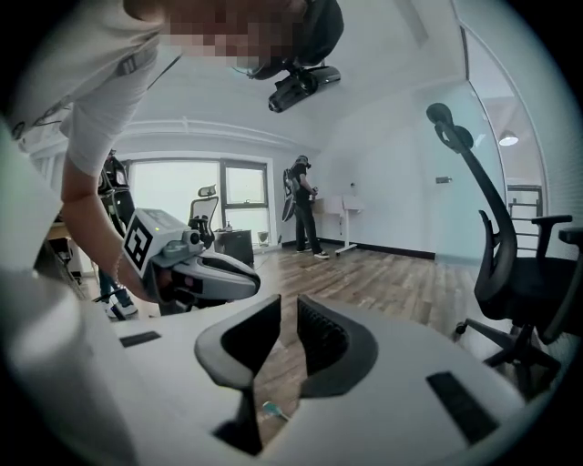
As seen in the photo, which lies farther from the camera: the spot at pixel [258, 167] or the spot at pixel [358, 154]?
the spot at pixel [258, 167]
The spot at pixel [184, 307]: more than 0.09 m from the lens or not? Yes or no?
yes
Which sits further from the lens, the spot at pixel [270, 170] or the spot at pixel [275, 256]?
the spot at pixel [270, 170]
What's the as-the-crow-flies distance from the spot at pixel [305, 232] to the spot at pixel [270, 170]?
1.50 m
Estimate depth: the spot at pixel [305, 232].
2.65 m
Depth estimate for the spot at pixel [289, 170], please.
2.24 m
